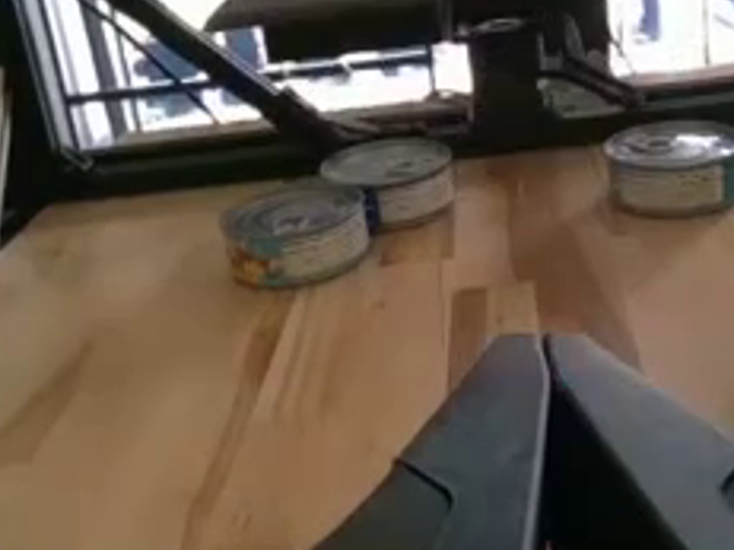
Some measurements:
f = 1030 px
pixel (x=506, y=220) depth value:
25.0 in.
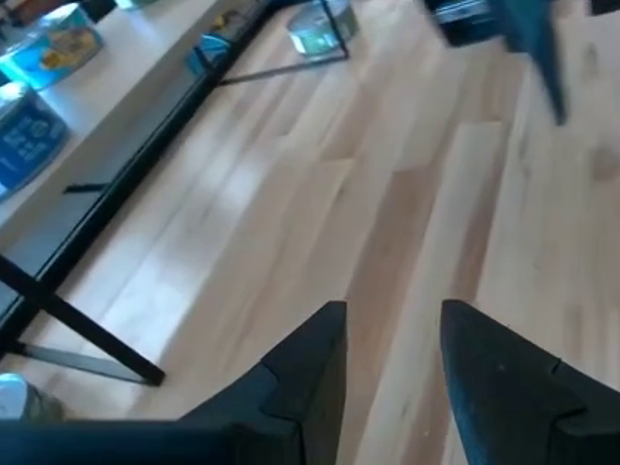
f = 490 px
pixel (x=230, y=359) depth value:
13.1 in.
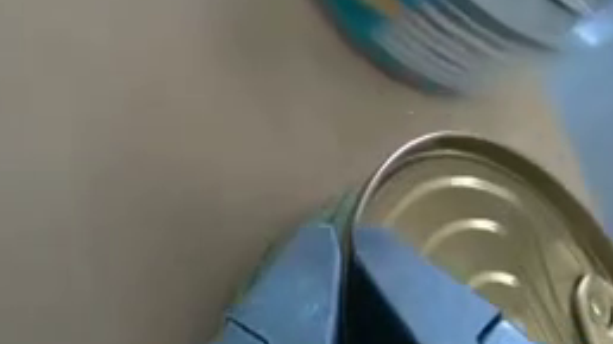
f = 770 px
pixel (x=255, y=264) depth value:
12.9 in.
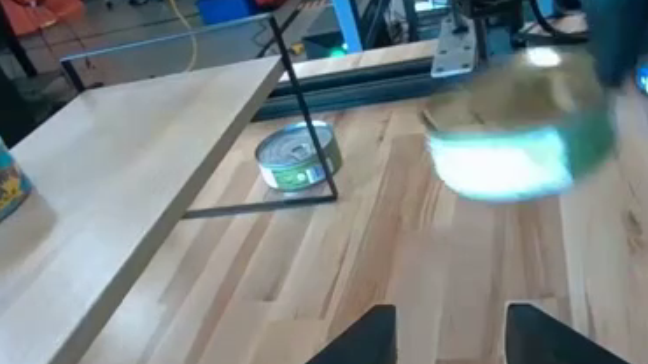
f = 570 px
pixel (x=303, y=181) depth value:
22.6 in.
